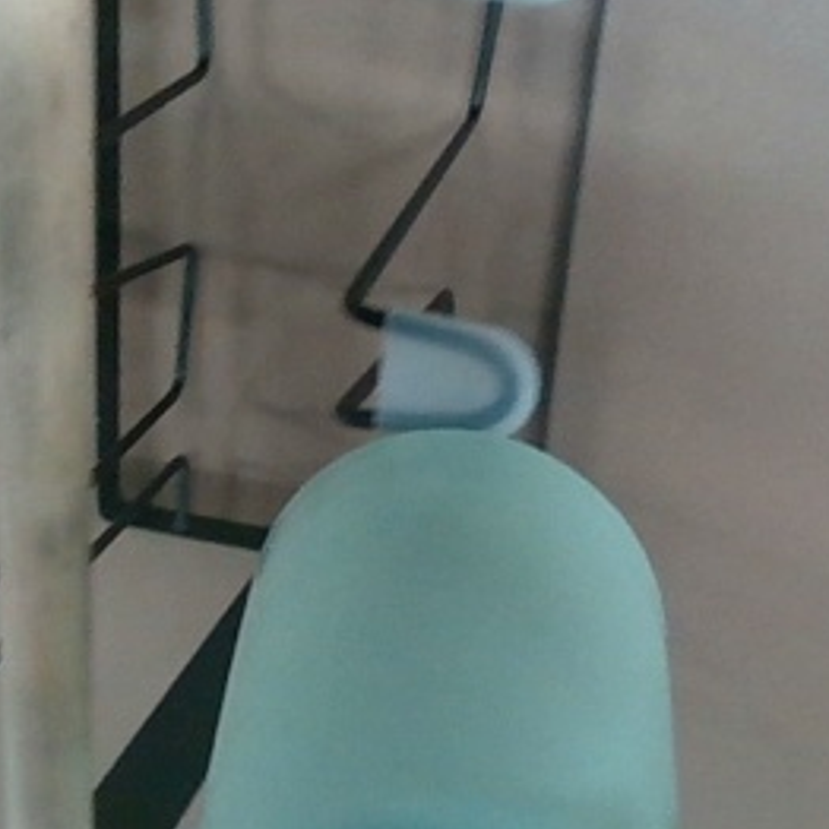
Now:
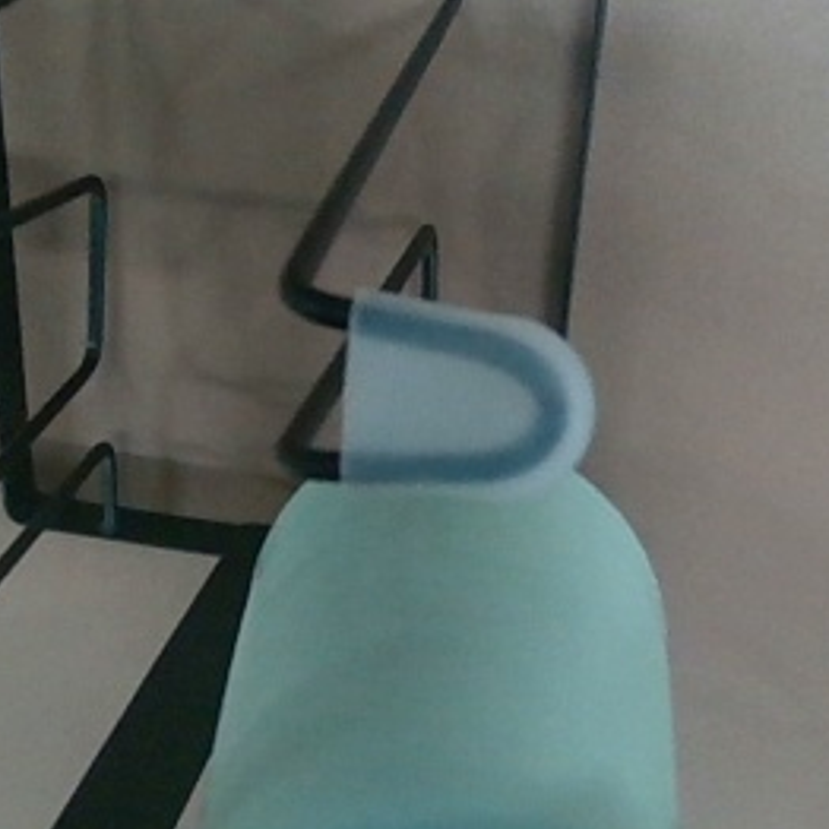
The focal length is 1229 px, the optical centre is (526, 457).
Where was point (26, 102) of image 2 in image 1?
[140, 187]
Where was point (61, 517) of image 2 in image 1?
[141, 516]
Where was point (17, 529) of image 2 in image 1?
[105, 525]
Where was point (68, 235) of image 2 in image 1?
[163, 292]
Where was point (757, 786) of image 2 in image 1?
[707, 770]
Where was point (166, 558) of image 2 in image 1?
[221, 554]
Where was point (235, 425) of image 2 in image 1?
[285, 447]
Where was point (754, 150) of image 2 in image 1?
[701, 240]
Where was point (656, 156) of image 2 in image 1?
[625, 242]
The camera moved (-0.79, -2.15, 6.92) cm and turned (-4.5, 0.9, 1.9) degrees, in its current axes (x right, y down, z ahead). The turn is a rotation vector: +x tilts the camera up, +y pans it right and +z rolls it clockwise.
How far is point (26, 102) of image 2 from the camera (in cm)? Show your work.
Match in image 1: (140, 187)
Lens distortion: small
Without the rotation = (140, 187) rotated by (4.5, -0.9, -1.9) degrees = (100, 96)
Shift in x = 100 - 26 = 74 px
Pixels from centre = 100 - 526 = -426 px
Depth = (focal length * move right - pixels from centre * move ahead) / shift = (1229 * (-0.79) - (-426) * 6.92) / 74 = (-970.91 - (-2947.92)) / 74 = 1977.01 / 74 = 26.7 cm
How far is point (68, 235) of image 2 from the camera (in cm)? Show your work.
Match in image 1: (163, 292)
Lens distortion: small
Without the rotation = (163, 292) rotated by (4.5, -0.9, -1.9) degrees = (130, 204)
Shift in x = 130 - 68 = 62 px
Pixels from centre = 130 - 526 = -396 px
Depth = (focal length * move right - pixels from centre * move ahead) / shift = (1229 * (-0.79) - (-396) * 6.92) / 62 = (-970.91 - (-2740.32)) / 62 = 1769.41 / 62 = 28.5 cm
